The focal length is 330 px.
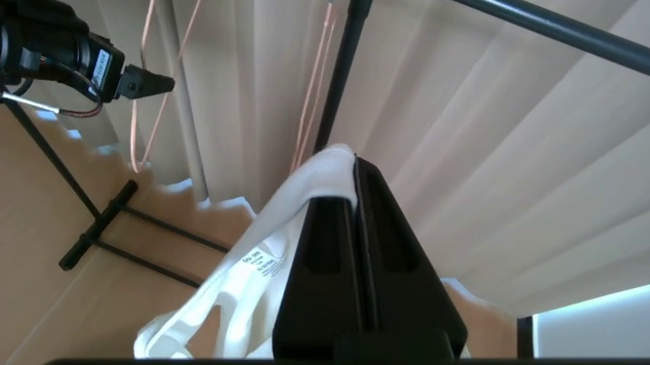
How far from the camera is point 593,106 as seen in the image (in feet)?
1.854

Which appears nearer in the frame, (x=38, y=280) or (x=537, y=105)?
(x=537, y=105)

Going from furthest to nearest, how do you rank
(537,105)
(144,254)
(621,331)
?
(144,254), (621,331), (537,105)

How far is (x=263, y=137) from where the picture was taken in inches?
40.40

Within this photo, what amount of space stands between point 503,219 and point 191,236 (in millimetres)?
1040

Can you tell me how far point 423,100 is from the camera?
2.259ft

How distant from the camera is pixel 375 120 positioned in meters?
0.798

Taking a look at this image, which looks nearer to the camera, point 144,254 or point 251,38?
point 251,38

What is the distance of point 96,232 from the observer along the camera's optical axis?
3.859 ft

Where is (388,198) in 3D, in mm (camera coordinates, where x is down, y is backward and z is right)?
(5, -106, 20)

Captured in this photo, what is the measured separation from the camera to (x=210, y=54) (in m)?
0.795

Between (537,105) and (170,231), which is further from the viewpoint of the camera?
(170,231)

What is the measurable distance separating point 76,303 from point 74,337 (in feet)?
0.340

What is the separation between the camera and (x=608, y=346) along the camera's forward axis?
0.841m

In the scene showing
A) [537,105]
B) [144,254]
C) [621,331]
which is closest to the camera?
[537,105]

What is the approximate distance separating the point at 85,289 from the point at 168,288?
0.260 meters

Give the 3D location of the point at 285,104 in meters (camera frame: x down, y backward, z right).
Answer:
(-0.205, -0.868, -0.102)

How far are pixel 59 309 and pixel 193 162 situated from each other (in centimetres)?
62.8

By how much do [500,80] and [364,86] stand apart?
268mm

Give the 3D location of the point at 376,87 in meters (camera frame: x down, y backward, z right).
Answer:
(-0.205, -0.716, 0.112)

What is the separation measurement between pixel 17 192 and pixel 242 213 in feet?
2.665

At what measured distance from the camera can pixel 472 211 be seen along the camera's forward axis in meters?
0.901

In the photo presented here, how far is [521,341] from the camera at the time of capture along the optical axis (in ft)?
3.804
